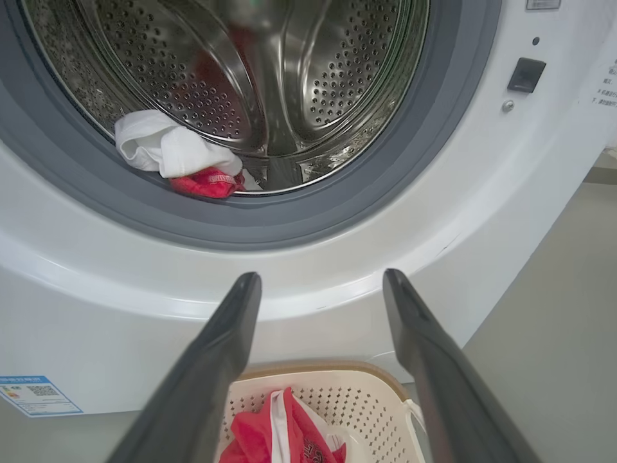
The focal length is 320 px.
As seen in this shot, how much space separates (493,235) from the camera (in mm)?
278

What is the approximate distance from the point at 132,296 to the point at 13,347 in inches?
5.27

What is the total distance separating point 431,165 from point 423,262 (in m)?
0.10

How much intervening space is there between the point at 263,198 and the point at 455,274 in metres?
0.21

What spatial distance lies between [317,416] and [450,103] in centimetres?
38.6

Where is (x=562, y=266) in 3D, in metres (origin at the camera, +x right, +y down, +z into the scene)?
(0.631, 0.089, 0.720)

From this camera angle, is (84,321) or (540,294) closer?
(84,321)

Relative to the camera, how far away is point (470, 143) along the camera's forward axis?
0.23m

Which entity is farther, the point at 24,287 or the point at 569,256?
the point at 569,256

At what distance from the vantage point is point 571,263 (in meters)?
0.73

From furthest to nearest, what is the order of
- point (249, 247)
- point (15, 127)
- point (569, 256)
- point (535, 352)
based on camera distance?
1. point (569, 256)
2. point (535, 352)
3. point (249, 247)
4. point (15, 127)

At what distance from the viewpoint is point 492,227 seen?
0.27 metres

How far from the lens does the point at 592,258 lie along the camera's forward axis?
0.75 metres

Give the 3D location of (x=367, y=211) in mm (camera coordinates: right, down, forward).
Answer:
(51, -16, 267)

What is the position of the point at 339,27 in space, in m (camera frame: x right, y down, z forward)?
(0.042, -0.277, 0.410)

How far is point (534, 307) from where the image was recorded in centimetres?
61.4

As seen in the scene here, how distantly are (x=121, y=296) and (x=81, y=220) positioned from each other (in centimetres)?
7.9

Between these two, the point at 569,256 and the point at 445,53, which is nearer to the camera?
the point at 445,53

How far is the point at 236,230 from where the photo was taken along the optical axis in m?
0.27

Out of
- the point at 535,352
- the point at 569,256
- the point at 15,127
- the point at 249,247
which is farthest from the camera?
the point at 569,256

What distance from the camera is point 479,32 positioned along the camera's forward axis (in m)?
0.18

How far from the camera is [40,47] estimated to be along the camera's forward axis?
0.710 feet

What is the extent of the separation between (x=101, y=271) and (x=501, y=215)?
348 millimetres
